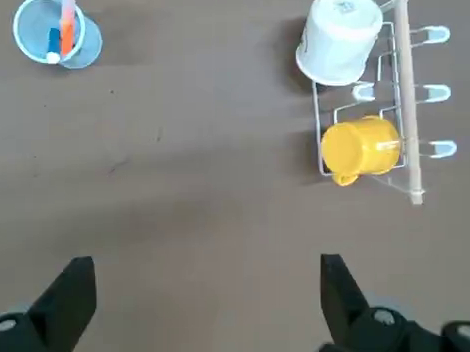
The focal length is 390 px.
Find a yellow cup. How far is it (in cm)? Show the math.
Pixel: (358, 147)
Edges: (352, 121), (369, 173)
Size in the image = √((369 − 352)² + (173 − 121)²) = 55 px
True size ≈ 6.5 cm
Distance = focal length × true size ÷ size in the image = 390 × 6.5 ÷ 55 = 46.1 cm
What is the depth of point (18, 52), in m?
0.587
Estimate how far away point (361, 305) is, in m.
0.105
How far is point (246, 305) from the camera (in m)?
0.618
